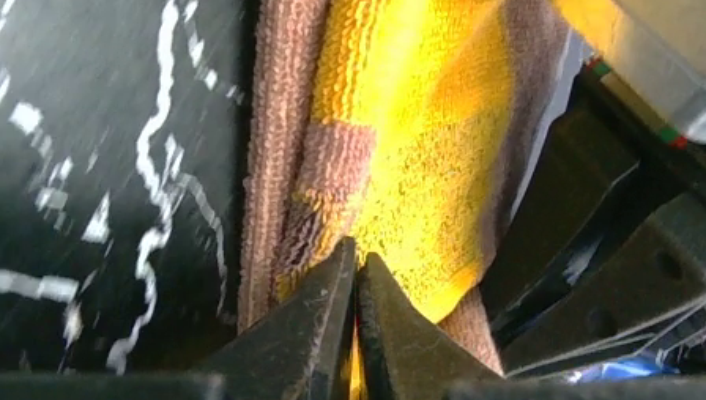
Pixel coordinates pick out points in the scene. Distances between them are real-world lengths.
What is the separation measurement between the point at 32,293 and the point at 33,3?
0.125 ft

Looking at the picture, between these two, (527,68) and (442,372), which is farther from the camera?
(527,68)

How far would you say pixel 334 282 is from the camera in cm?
11.8

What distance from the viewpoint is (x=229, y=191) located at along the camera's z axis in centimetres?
12.0

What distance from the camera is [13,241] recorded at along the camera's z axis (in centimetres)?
8.6

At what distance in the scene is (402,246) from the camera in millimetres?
160

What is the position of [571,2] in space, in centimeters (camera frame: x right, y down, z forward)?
(4.1, -3.7, 12.6)

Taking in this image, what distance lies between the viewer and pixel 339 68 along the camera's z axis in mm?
119

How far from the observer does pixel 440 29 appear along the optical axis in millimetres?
143

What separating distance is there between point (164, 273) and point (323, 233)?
0.100 feet

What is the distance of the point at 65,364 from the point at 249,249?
0.124 ft

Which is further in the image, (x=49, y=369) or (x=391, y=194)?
(x=391, y=194)

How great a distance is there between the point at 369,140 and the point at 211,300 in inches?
1.62

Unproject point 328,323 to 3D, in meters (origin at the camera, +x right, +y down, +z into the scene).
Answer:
(-0.004, 0.018, 0.103)

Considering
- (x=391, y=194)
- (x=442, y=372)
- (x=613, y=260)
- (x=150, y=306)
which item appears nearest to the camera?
(x=442, y=372)

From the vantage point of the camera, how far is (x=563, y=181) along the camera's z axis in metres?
0.176

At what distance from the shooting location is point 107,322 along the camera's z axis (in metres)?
0.105

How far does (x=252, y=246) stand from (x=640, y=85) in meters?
0.077

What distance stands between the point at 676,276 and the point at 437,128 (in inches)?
2.63

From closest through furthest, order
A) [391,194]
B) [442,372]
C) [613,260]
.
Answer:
[442,372] → [391,194] → [613,260]

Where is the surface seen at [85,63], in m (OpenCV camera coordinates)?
(-0.034, -0.017, 0.087)

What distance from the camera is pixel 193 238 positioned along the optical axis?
0.116m
